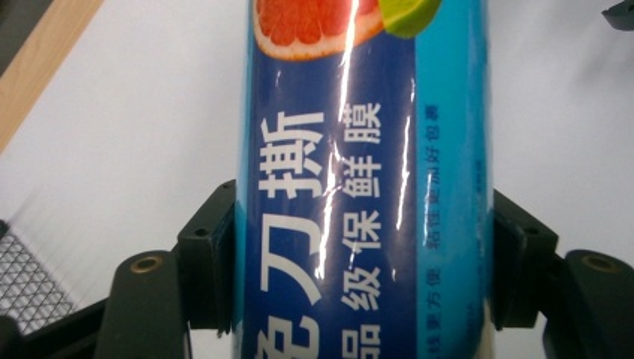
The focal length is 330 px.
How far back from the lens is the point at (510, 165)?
0.205 metres
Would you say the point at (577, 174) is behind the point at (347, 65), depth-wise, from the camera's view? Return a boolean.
True
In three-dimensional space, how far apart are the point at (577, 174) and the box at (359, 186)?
0.201 metres
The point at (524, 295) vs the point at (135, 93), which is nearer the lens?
The point at (524, 295)
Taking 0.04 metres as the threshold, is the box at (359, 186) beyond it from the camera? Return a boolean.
True
